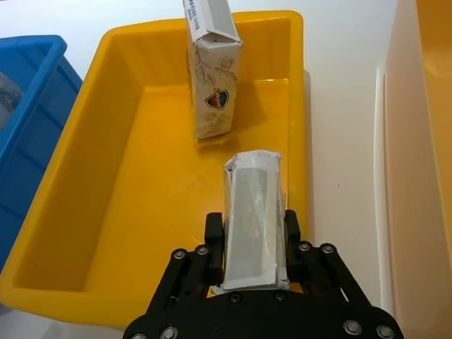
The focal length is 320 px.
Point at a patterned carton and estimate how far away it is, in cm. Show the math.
Location: (216, 84)
Edge pixels: (189, 62), (238, 57)
Span in the image = √((238 - 189)² + (62 - 57)²) = 49 px
Physical span ≈ 3.4 cm
Depth = focal length × physical span / span in the image = 320 × 3.4 / 49 = 22.2 cm
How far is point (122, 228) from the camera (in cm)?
26.7
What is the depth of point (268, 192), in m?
0.154
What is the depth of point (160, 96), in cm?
33.1
